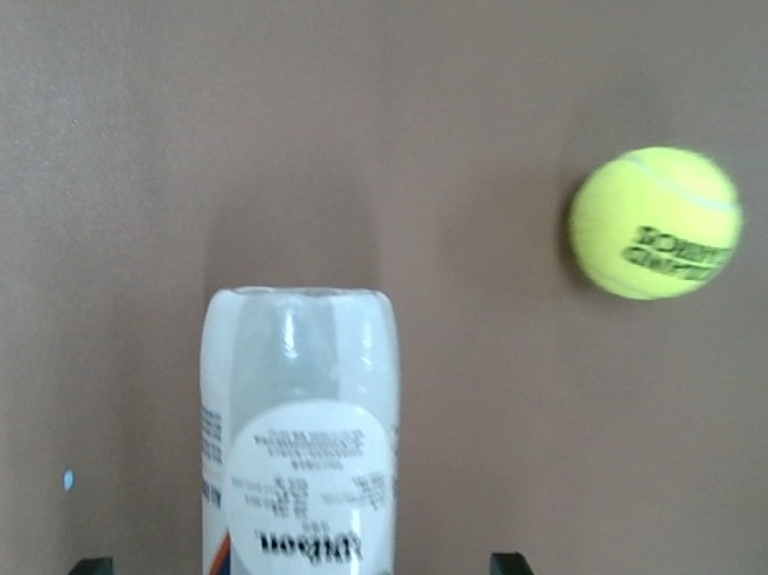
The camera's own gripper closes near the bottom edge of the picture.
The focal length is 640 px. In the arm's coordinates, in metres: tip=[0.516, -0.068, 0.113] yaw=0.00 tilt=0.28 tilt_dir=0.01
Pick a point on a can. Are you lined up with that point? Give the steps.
Can: pixel (295, 513)
Spot straight below the gripper: (268, 494)
Gap right in the picture: about 0.009 m
Gap up in the picture: about -0.007 m
Picture right, in the arm's axes = (cos(yaw), sin(yaw)) = (cos(0.00), sin(0.00)) = (1.000, 0.000)
Picture up, in the arm's axes = (-sin(yaw), cos(yaw)) = (0.000, 1.000)
Move = gap right * picture right + gap up * picture up = 0.009 * (1.000, 0.000) + (-0.007) * (0.000, 1.000) = (0.009, -0.007) m
New position = tip + move = (0.516, -0.068) + (0.009, -0.007) = (0.525, -0.075) m
Distance to move = sqrt(0.009^2 + (-0.007)^2) = 0.011 m
Lined up (within 0.02 m)? 0.011 < 0.02, so yes
